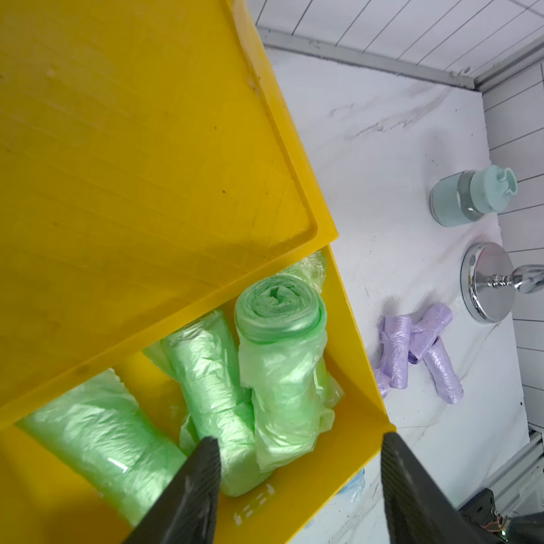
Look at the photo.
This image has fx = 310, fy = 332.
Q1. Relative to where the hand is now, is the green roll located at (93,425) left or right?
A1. left

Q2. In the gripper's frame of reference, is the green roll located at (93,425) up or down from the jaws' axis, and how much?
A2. Down 3.2 cm.

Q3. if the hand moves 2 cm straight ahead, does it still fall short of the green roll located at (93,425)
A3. Yep.

